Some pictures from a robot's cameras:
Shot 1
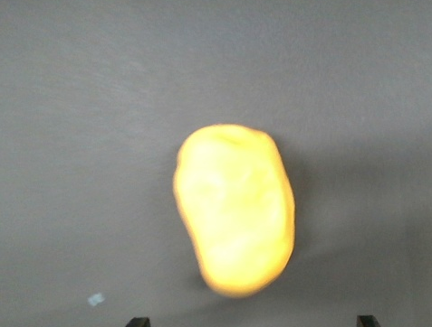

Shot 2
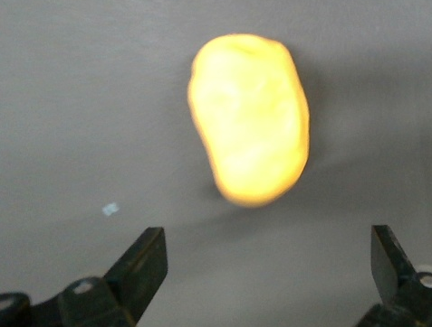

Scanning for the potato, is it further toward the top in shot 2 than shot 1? yes
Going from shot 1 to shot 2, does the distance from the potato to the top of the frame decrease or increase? decrease
